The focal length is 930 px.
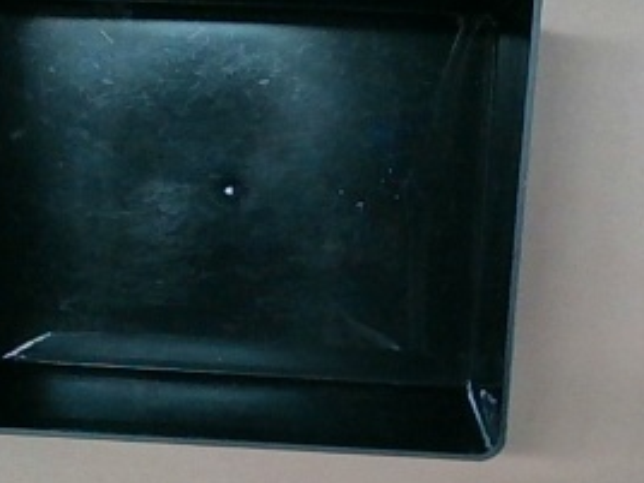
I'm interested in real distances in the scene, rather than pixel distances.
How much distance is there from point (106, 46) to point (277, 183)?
127mm

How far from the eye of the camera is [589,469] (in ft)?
1.849

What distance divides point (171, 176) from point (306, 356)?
135 millimetres

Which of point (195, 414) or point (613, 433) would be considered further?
point (613, 433)

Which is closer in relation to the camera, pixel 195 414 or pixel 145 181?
pixel 195 414

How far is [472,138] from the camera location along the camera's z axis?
543mm

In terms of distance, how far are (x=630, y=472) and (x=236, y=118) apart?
0.323 m

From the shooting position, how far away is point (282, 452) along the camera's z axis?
581 millimetres

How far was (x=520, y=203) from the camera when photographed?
45.4cm

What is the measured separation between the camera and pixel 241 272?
1.861ft

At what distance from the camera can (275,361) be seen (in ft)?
1.877

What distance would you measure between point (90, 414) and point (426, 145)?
0.796ft

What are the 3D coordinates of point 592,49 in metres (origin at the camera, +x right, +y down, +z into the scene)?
(0.155, -0.109, 0.532)

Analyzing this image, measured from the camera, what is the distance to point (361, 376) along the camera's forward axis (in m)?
0.568

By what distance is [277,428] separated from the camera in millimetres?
493

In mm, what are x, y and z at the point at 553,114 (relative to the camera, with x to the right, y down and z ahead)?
(134, -73, 539)

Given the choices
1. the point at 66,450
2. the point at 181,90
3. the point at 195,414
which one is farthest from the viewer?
the point at 66,450

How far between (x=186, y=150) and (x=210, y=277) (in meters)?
0.077

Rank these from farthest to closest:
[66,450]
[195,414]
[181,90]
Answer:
[66,450]
[181,90]
[195,414]

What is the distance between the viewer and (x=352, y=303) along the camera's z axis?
1.848 feet

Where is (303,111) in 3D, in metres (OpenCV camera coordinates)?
(-0.010, -0.075, 0.551)

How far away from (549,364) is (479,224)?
0.096 metres
